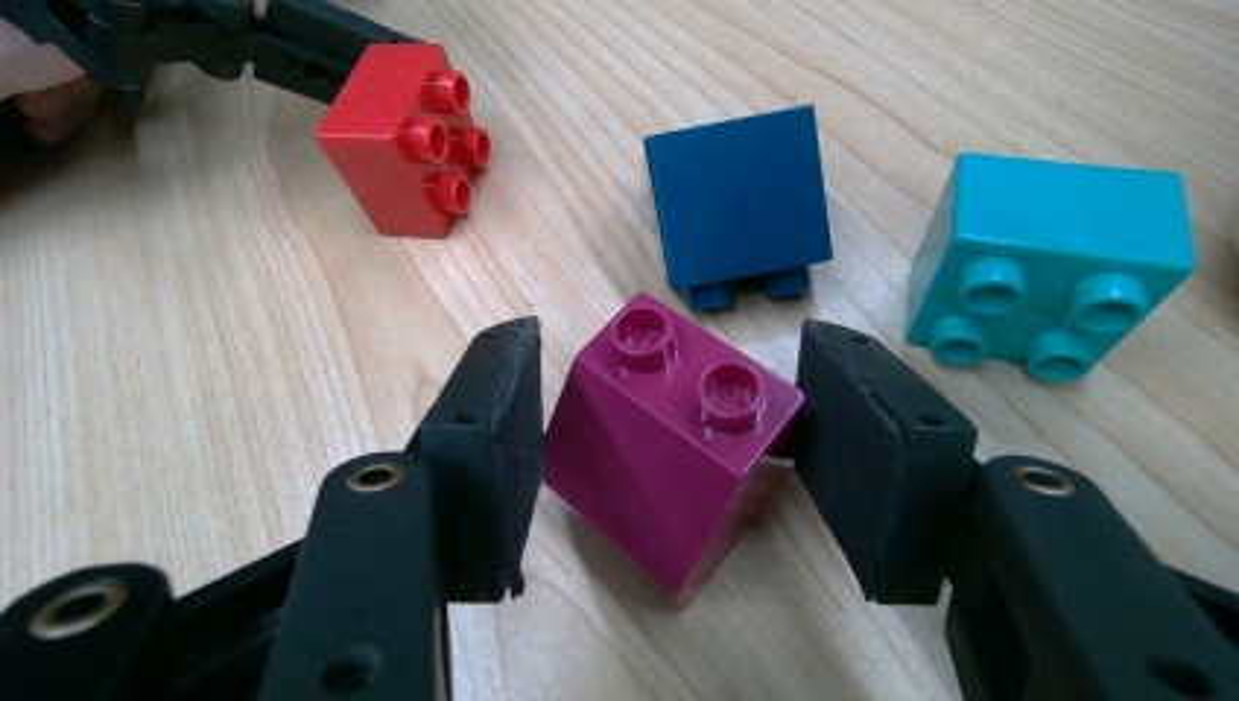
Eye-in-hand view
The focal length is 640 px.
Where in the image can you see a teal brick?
(1053, 255)

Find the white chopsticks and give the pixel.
I can't find the white chopsticks in this picture.

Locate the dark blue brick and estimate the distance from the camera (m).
(737, 200), 0.12 m

